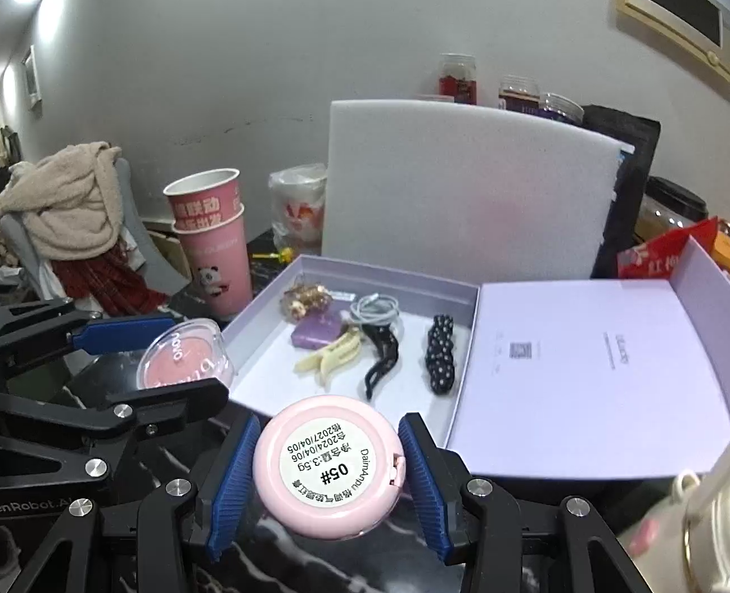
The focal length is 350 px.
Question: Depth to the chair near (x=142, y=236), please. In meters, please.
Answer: approximately 0.877 m

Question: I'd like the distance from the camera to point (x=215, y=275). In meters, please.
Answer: approximately 0.364 m

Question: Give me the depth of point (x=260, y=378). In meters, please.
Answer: approximately 0.329 m

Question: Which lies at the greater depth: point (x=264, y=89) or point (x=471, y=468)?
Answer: point (x=264, y=89)

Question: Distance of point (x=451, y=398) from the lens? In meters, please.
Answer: approximately 0.306 m

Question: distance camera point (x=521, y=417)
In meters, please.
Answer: approximately 0.203 m

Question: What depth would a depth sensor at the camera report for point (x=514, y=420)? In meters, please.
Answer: approximately 0.204 m

